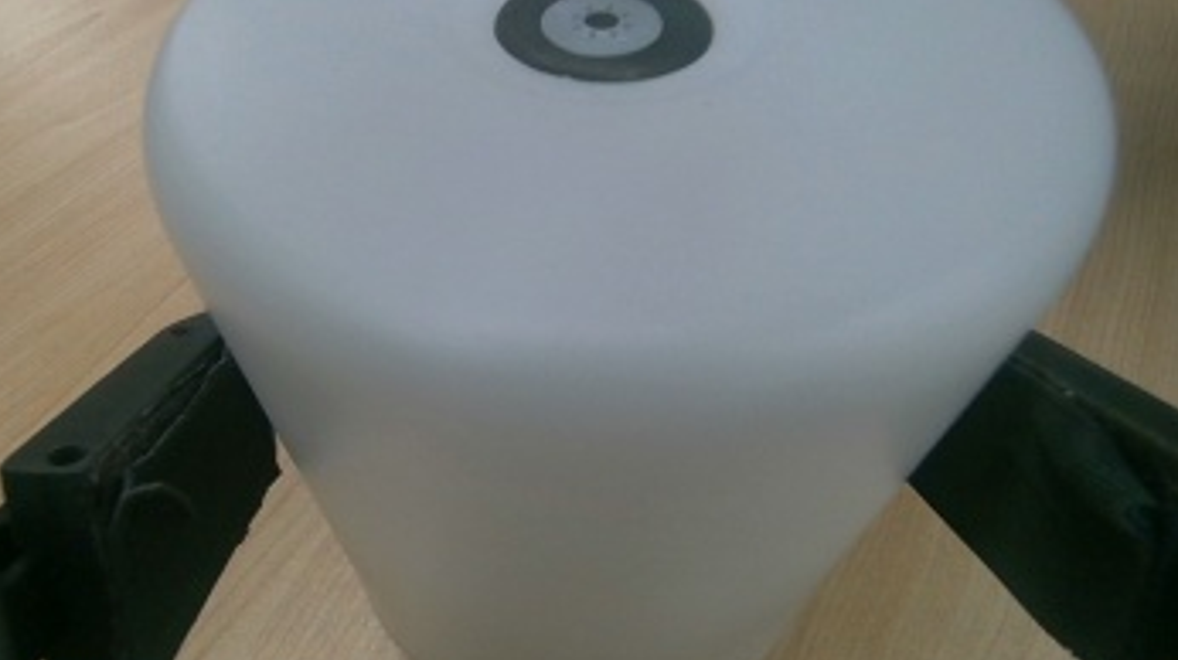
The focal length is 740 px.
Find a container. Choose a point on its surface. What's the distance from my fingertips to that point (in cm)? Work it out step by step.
Where the fingertips would meet: pixel (571, 338), depth ≈ 11.2 cm
Container: pixel (600, 311), depth ≈ 4.4 cm
Forward = object depth - fingertip depth = 4.4 - 11.2 = -6.8 cm
Right of the fingertips ≈ -0.5 cm
Down from the fingertips ≈ -0.6 cm
Distance = √(forward² + right² + down²) = √((-6.8)² + (-0.5)² + (-0.6)²) = 6.8 cm
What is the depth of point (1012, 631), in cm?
14.1
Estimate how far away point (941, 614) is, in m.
0.14
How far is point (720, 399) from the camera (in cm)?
4.3
